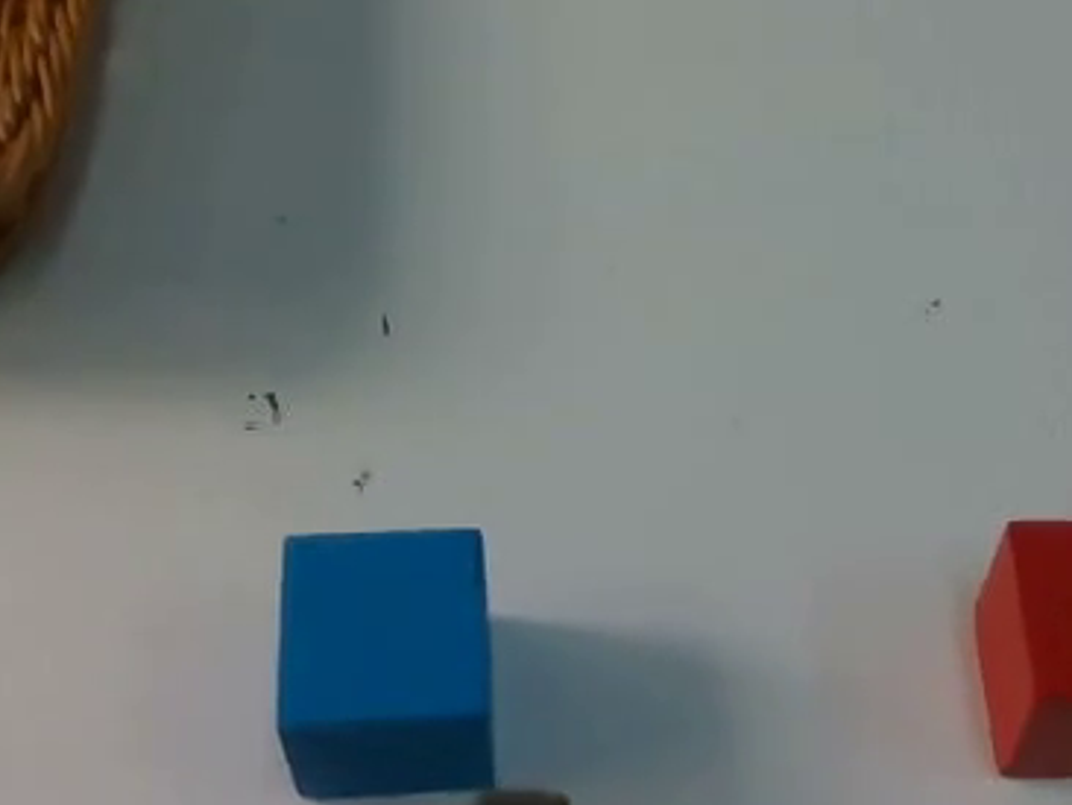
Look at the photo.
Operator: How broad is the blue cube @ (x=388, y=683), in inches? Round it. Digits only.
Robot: 2
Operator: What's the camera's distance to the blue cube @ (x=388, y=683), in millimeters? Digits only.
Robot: 413
